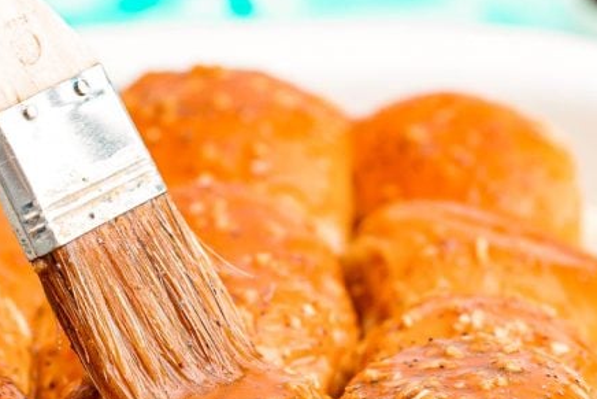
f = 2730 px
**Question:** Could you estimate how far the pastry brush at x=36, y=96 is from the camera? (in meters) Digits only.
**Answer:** 0.521

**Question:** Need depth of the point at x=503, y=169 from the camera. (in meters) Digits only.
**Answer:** 0.664

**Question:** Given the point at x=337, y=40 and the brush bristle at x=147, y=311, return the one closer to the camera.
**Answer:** brush bristle at x=147, y=311

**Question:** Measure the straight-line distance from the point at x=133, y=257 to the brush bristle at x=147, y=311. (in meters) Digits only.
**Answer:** 0.011

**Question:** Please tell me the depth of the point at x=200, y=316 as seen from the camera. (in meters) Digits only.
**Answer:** 0.529

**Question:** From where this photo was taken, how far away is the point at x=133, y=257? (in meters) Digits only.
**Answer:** 0.522

